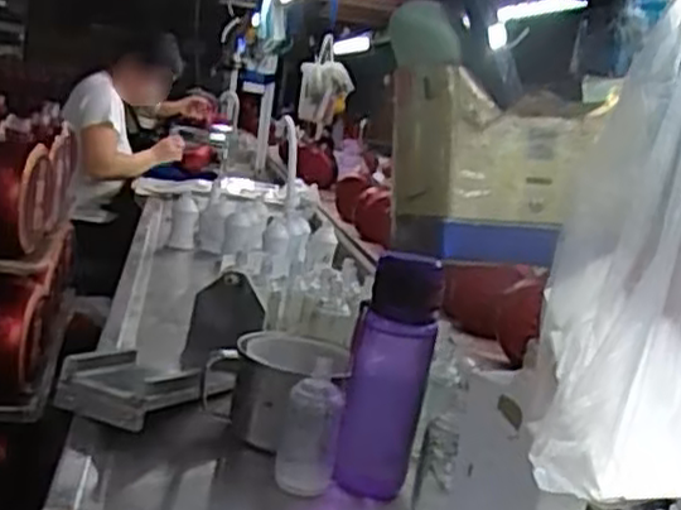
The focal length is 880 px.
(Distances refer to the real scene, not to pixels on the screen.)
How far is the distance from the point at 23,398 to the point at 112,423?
263mm

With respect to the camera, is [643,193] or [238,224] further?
[238,224]

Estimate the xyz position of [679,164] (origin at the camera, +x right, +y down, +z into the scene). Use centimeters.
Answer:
(20.3, -5.4, 52.5)

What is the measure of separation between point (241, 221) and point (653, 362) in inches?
52.11

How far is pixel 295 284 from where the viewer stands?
4.180 feet

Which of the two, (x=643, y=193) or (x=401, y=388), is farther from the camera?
(x=401, y=388)

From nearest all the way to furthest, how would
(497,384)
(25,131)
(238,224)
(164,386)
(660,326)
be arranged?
(660,326), (497,384), (164,386), (25,131), (238,224)

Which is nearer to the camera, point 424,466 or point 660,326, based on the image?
point 660,326

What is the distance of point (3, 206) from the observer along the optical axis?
102.1 centimetres

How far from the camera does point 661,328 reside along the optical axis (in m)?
0.521

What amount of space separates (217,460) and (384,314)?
0.683 ft

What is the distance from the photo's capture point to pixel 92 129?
255.0cm

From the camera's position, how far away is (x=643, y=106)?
21.16 inches

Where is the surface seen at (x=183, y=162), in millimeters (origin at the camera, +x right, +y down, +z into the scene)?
(-480, -283, 2696)

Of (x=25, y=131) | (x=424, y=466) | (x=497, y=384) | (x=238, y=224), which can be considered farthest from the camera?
(x=238, y=224)

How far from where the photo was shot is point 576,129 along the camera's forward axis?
0.626m

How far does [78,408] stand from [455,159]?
1.590ft

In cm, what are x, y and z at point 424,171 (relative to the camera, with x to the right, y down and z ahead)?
(6.3, -6.3, 66.0)

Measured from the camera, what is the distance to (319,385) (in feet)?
2.651

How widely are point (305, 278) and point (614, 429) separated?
2.596 ft

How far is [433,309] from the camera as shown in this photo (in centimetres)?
81.6

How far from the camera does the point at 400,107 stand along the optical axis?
657 mm

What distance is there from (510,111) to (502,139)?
0.067 feet
